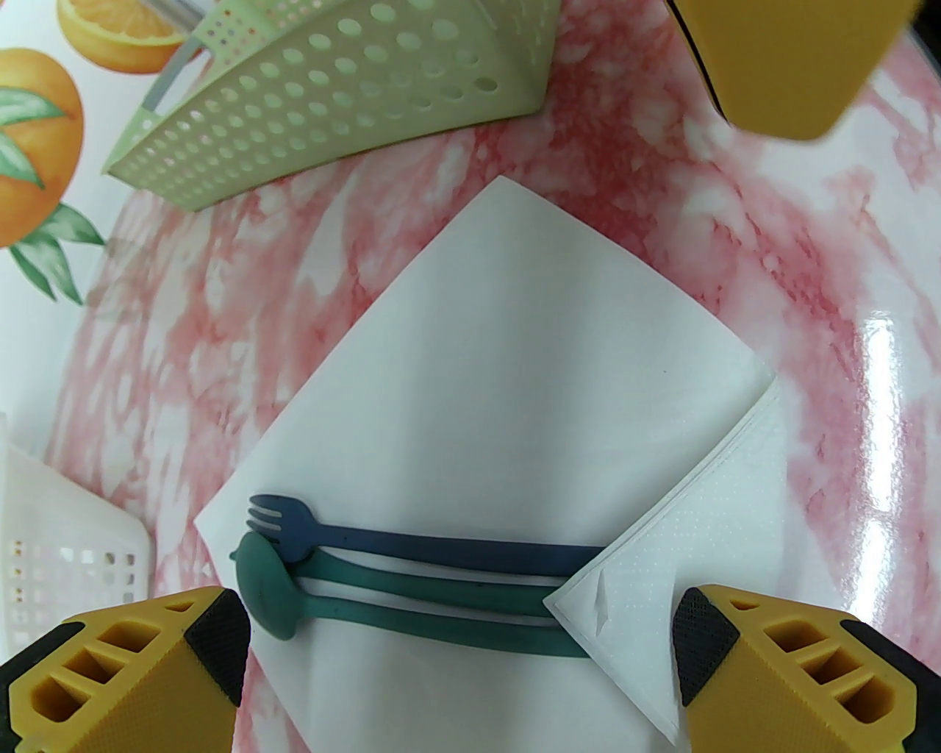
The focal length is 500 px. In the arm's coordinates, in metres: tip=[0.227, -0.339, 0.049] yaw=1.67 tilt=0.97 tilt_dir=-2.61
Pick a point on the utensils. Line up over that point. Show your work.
Utensils: pixel (440, 585)
Going straight down, the gripper lands at: (509, 595)
Error right in the picture ≈ -0.022 m
Error up in the picture ≈ 0.003 m
Picture right, in the arm's axes = (cos(yaw), sin(yaw)) = (cos(1.67), sin(1.67)) = (-0.099, 0.995)
Picture up, in the arm's axes = (-sin(yaw), cos(yaw)) = (-0.995, -0.099)
Move = error right × picture right + error up × picture up = -0.022 × (-0.099, 0.995) + 0.003 × (-0.995, -0.099) = (-0.001, -0.022) m
Goal = tip + move = (0.227, -0.339) + (-0.001, -0.022) = (0.226, -0.361) m
Distance to move = √((-0.001)² + (-0.022)²) = 0.022 m
Lined up before the move (within 0.02 m)? 0.022 ≥ 0.02, so no
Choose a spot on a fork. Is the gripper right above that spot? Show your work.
Fork: pixel (293, 526)
Going straight down, the gripper lands at: (509, 595)
Error right in the picture ≈ -0.070 m
Error up in the picture ≈ 0.020 m
Picture right, in the arm's axes = (cos(yaw), sin(yaw)) = (cos(1.67), sin(1.67)) = (-0.099, 0.995)
Picture up, in the arm's axes = (-sin(yaw), cos(yaw)) = (-0.995, -0.099)
Move = error right × picture right + error up × picture up = -0.070 × (-0.099, 0.995) + 0.020 × (-0.995, -0.099) = (-0.013, -0.072) m
Goal = tip + move = (0.227, -0.339) + (-0.013, -0.072) = (0.214, -0.411) m
Distance to move = √((-0.013)² + (-0.072)²) = 0.073 m
Lined up (within 0.02 m)? 0.073 ≥ 0.02, so no
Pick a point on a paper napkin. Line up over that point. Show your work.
Paper napkin: pixel (514, 367)
Going straight down, the gripper lands at: (509, 595)
Error right in the picture ≈ 0.004 m
Error up in the picture ≈ 0.066 m
Picture right, in the arm's axes = (cos(yaw), sin(yaw)) = (cos(1.67), sin(1.67)) = (-0.099, 0.995)
Picture up, in the arm's axes = (-sin(yaw), cos(yaw)) = (-0.995, -0.099)
Move = error right × picture right + error up × picture up = 0.004 × (-0.099, 0.995) + 0.066 × (-0.995, -0.099) = (-0.066, -0.003) m
Goal = tip + move = (0.227, -0.339) + (-0.066, -0.003) = (0.161, -0.342) m
Distance to move = √((-0.066)² + (-0.003)²) = 0.066 m
Lined up before the move (within 0.02 m)? 0.066 ≥ 0.02, so no
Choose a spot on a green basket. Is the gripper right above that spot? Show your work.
Green basket: pixel (331, 95)
Going straight down, the gripper lands at: (509, 595)
Error right in the picture ≈ -0.048 m
Error up in the picture ≈ 0.185 m
Picture right, in the arm's axes = (cos(yaw), sin(yaw)) = (cos(1.67), sin(1.67)) = (-0.099, 0.995)
Picture up, in the arm's axes = (-sin(yaw), cos(yaw)) = (-0.995, -0.099)
Move = error right × picture right + error up × picture up = -0.048 × (-0.099, 0.995) + 0.185 × (-0.995, -0.099) = (-0.179, -0.066) m
Goal = tip + move = (0.227, -0.339) + (-0.179, -0.066) = (0.048, -0.405) m
Distance to move = √((-0.179)² + (-0.066)²) = 0.191 m
Lined up (within 0.02 m)? 0.191 ≥ 0.02, so no
